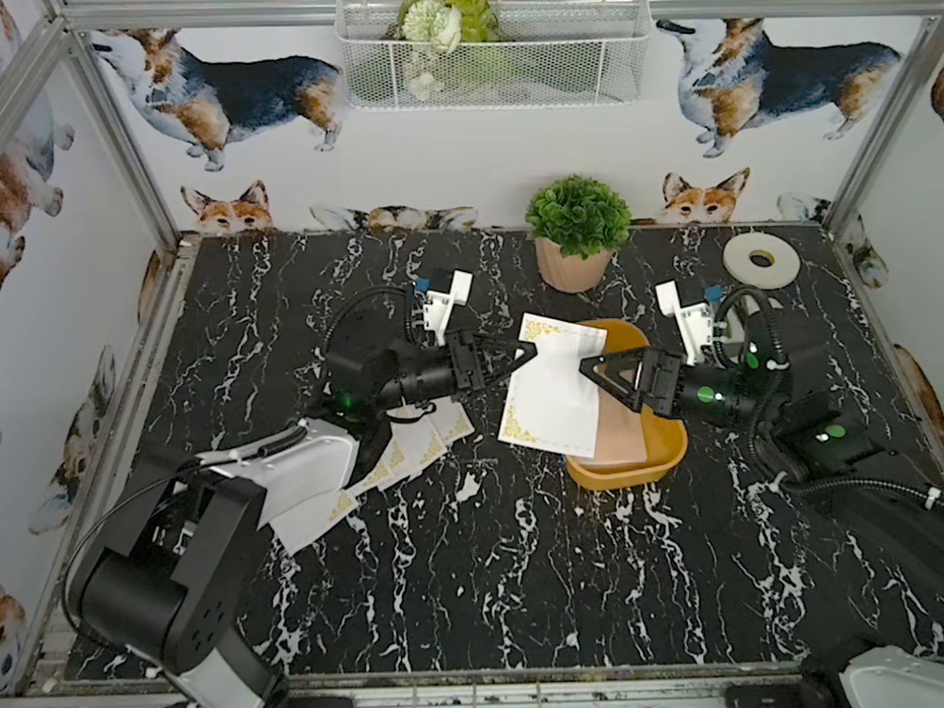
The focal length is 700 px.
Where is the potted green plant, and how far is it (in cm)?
(575, 223), 101.3 cm
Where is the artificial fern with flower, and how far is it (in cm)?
(434, 22), 83.7 cm
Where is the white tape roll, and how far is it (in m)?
(737, 253), 1.210 m
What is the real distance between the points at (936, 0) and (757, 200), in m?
0.405
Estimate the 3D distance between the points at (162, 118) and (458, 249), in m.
0.512
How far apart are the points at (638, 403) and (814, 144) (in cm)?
70.9
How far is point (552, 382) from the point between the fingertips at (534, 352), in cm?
3.9
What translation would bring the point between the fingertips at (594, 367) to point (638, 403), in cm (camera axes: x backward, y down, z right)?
8.9, 2.5, 2.8
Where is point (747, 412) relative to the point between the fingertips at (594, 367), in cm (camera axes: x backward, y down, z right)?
10.2, 3.2, 12.8
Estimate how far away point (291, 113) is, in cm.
108.9
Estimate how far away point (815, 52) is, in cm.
102.8
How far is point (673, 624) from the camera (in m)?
0.828
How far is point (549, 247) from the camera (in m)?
1.070
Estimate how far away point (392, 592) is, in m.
0.855
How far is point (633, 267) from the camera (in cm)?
118.8
